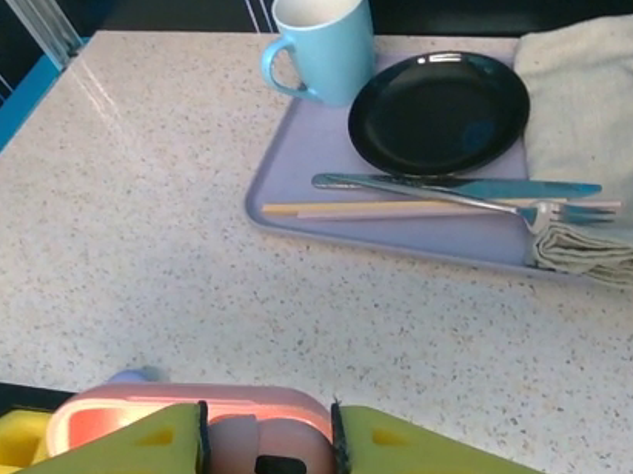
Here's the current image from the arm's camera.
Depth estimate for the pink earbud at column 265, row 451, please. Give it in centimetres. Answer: Approximately 8.8 cm
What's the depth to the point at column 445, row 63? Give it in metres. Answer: Approximately 0.547 m
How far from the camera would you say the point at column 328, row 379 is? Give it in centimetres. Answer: Approximately 43.4 cm
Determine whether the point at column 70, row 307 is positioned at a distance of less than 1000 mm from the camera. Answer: Yes
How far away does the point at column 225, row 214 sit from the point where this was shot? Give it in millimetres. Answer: Approximately 546 mm
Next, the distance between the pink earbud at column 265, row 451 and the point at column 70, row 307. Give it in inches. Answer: Approximately 19.3 in
